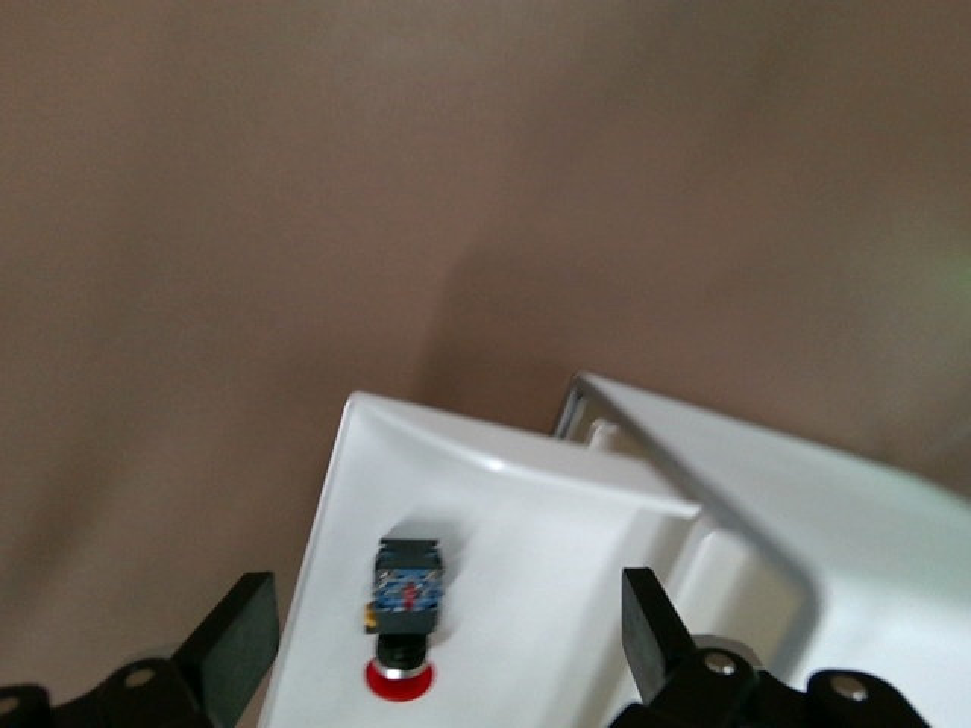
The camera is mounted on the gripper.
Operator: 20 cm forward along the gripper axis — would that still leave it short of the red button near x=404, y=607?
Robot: no
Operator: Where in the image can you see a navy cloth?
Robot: can't see any navy cloth
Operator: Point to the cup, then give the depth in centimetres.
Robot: not in frame
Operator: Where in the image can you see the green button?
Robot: not visible
